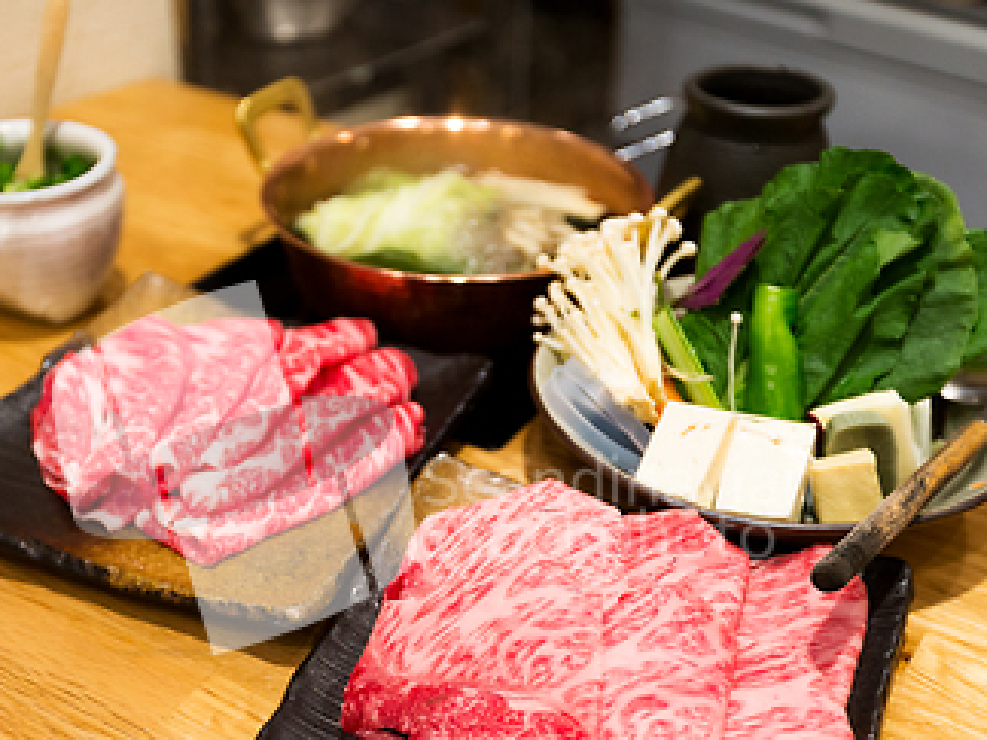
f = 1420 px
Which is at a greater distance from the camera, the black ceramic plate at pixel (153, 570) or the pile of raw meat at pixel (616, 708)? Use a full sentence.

Measured from the camera, the farther of the black ceramic plate at pixel (153, 570) and the pile of raw meat at pixel (616, 708) is the black ceramic plate.

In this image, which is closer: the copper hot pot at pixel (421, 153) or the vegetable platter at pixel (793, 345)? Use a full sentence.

Comparing the copper hot pot at pixel (421, 153) and the vegetable platter at pixel (793, 345), the smaller distance from the camera belongs to the vegetable platter.

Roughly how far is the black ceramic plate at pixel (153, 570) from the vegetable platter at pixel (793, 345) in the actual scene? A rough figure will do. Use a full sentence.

The real-world distance between the black ceramic plate at pixel (153, 570) and the vegetable platter at pixel (793, 345) is approximately 0.30 m.

